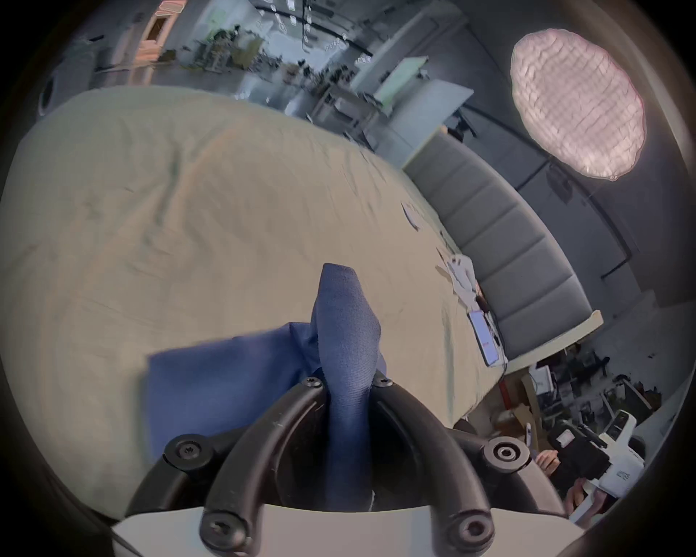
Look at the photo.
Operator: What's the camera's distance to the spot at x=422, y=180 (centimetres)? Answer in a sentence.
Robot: In this image, the depth of the spot at x=422, y=180 is roughly 94.7 cm.
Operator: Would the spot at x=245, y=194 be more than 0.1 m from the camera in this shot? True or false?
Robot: True.
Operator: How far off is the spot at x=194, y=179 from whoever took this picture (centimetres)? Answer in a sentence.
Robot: The estimated depth of the spot at x=194, y=179 from the camera is 23.8 cm.
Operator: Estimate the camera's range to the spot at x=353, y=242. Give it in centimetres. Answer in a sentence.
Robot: The estimated depth of the spot at x=353, y=242 from the camera is 38.2 cm.
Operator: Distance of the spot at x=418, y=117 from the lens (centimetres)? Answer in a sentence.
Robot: The spot at x=418, y=117 sits 233.3 cm from the camera.
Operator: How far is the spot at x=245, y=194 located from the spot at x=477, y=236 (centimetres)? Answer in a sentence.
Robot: The Euclidean distance from the spot at x=245, y=194 to the spot at x=477, y=236 measures 79.7 cm.
